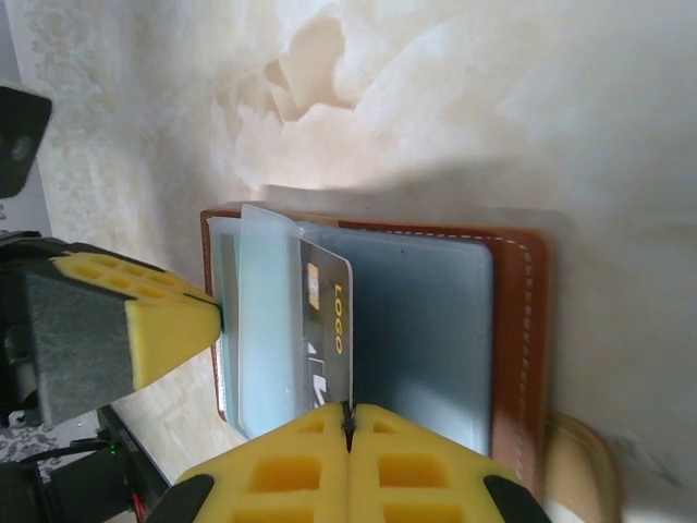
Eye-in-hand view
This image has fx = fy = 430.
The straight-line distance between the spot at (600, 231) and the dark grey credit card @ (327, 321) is 7.2cm.
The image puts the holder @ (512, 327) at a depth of 9.2cm.
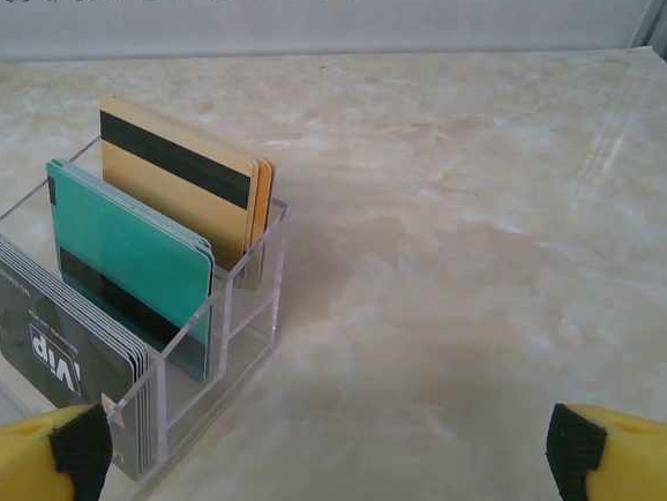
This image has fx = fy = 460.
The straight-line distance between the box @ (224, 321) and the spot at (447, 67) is 30.7cm.
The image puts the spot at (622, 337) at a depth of 19.9cm.
